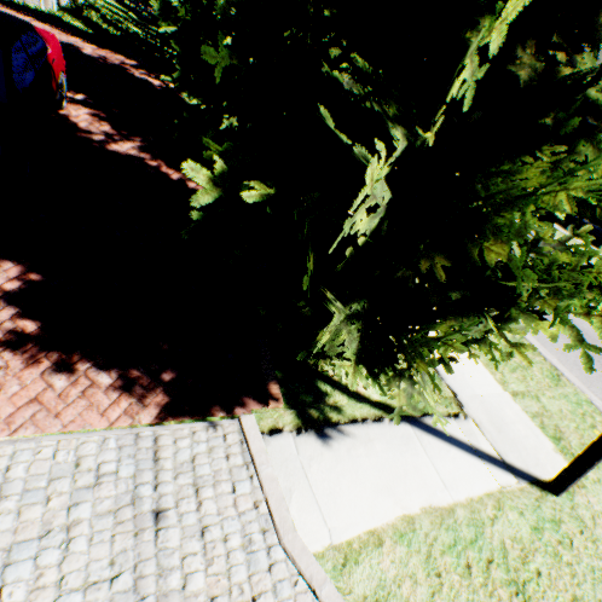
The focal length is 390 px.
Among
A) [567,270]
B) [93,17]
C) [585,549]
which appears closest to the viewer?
[567,270]

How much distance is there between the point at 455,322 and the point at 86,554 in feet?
12.0

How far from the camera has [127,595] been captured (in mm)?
3026

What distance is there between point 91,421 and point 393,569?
135 inches

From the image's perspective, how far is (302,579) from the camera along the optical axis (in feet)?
11.1

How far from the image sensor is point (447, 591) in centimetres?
351

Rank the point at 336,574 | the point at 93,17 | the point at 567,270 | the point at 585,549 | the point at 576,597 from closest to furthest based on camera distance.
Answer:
the point at 567,270 → the point at 336,574 → the point at 576,597 → the point at 585,549 → the point at 93,17

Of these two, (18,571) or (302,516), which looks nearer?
(18,571)

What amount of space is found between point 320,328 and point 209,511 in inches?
80.9

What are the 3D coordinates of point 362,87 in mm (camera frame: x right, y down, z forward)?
(461, -1552, 2858)

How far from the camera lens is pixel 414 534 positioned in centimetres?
390

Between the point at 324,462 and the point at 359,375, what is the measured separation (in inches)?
63.3

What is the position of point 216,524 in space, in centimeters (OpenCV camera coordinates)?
(-77, 210, 362)

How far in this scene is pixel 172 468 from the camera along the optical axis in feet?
13.1

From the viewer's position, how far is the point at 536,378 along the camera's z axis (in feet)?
22.8

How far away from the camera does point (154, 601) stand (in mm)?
3028

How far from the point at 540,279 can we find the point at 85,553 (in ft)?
14.3

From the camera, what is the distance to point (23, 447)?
3.85 metres

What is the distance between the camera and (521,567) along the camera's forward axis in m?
3.86

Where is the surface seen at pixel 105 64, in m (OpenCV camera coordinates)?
(-5.53, -6.77, 11.85)

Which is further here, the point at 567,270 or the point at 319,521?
the point at 319,521

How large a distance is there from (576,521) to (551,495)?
0.37m
